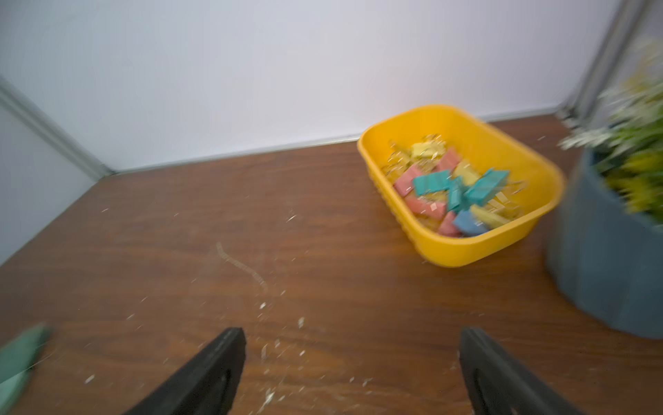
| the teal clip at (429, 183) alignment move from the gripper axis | right by 121 millimetres; down by 27 millimetres |
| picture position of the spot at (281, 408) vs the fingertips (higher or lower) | lower |
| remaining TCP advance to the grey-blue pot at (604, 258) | 74 millimetres |
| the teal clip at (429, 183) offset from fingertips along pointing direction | 242 millimetres |
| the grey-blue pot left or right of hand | right |
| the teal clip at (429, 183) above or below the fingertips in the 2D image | above |
